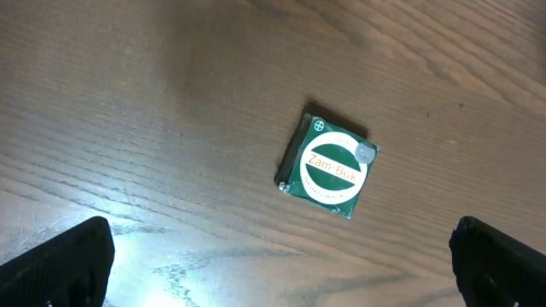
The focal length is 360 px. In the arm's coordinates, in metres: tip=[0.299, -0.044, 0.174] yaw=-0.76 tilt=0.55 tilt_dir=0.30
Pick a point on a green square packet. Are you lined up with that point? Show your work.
Green square packet: pixel (323, 172)
Where the gripper would land: (207, 160)
Gap right in the picture ≈ 0.084 m
Gap up in the picture ≈ -0.007 m
Picture right, in the arm's axes = (cos(yaw), sin(yaw)) = (cos(-0.76), sin(-0.76)) = (0.725, -0.689)
Picture up, in the arm's axes = (-sin(yaw), cos(yaw)) = (0.689, 0.725)
Move = gap right · picture right + gap up · picture up = 0.084 · (0.725, -0.689) + (-0.007) · (0.689, 0.725) = (0.056, -0.063) m
Goal = tip + move = (0.299, -0.044) + (0.056, -0.063) = (0.355, -0.107) m
Length of the move = √(0.056² + (-0.063)²) = 0.084 m
Lined up (within 0.02 m)? 0.084 ≥ 0.02, so no
